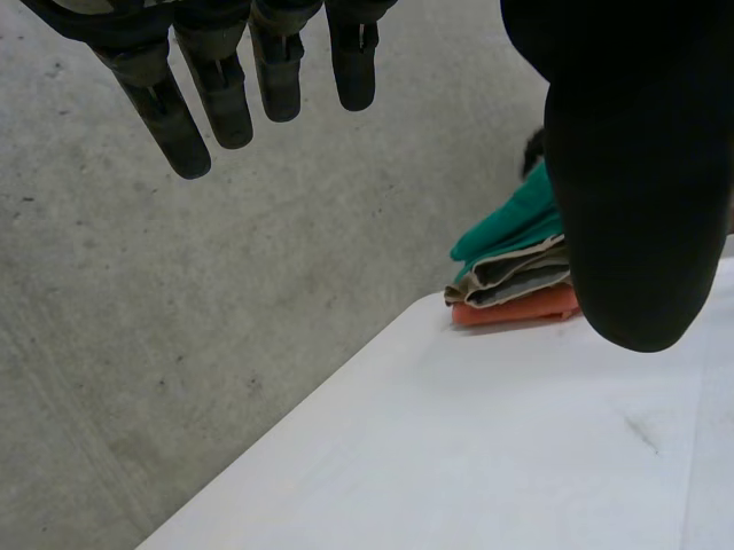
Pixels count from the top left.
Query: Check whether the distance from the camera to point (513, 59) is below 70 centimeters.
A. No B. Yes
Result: A
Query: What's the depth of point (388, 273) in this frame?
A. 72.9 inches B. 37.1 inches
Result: B
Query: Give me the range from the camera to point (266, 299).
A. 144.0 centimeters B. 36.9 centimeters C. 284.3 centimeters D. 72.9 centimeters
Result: D
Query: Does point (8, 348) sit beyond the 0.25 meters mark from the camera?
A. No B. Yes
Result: B
